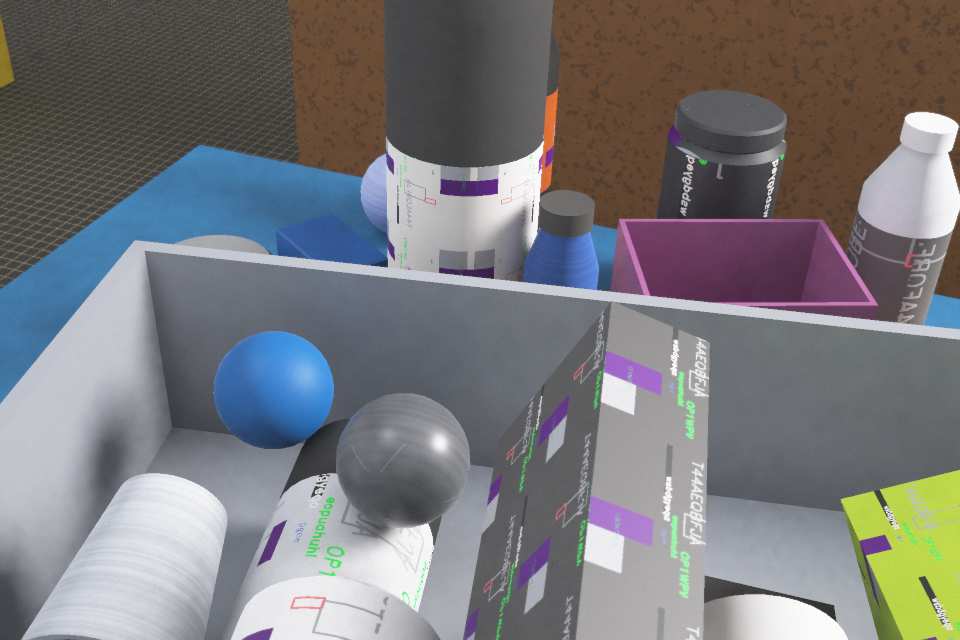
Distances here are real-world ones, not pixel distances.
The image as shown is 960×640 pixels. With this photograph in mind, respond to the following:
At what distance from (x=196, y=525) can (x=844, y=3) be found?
27.34 inches

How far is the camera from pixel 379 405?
1.510 ft

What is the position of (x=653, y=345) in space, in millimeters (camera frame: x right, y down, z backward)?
(57, 8, -365)

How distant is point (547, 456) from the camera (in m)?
0.370

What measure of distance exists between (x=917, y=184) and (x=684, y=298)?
0.506ft

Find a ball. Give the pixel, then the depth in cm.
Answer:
[273,390], 50.8 cm

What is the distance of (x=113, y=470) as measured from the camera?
22.22 inches

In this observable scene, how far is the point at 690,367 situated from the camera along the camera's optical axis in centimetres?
36.6

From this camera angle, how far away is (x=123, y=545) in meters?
0.418

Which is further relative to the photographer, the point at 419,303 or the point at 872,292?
the point at 872,292

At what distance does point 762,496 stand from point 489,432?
0.495 ft

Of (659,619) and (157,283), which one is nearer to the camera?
(659,619)

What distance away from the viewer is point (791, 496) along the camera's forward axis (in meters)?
0.598

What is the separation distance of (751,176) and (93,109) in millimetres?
2807

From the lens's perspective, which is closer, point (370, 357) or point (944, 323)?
point (370, 357)

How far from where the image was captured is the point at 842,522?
1.941 ft

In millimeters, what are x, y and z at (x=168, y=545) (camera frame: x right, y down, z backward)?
(-118, 86, -424)

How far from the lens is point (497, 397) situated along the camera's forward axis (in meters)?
0.591
